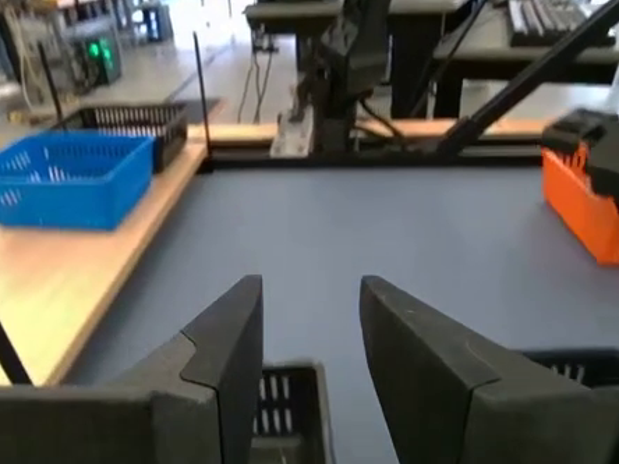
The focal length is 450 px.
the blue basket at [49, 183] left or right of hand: Left.
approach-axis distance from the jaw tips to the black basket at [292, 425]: 11.3cm.
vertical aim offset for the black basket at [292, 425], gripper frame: Down: 14.9cm.
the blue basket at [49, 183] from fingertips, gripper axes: Left: 19.4cm, then down: 4.4cm, then forward: 27.2cm.
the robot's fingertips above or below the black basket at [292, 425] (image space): Above.
